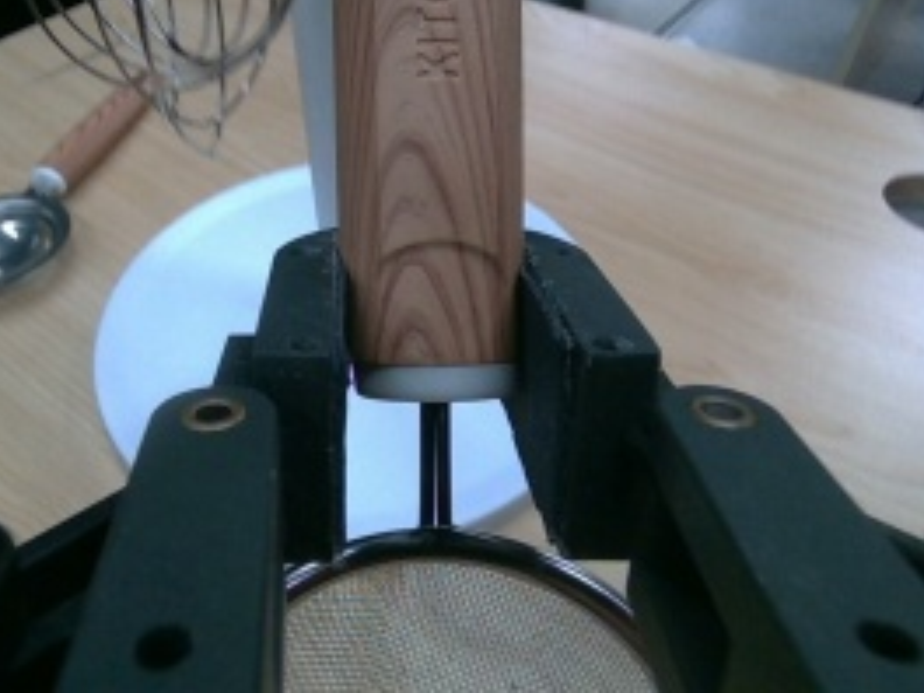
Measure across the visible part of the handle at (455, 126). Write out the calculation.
Real size ≈ 2.4 cm
Opposite edges: (339, 128), (521, 126)
Size in the image = sqrt((521 - 339)^2 + (128 - 126)^2) = 182 px
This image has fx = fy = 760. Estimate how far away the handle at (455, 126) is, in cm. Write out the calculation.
Distance = focal length * real size / size in the image = 760 * 2.4 / 182 = 10.0 cm
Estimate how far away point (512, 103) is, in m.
0.099
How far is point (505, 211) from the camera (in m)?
0.097
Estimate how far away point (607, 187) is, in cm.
38.5
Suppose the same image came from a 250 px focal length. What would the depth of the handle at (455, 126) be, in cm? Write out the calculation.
Distance = focal length * real size / size in the image = 250 * 2.4 / 182 = 3.3 cm
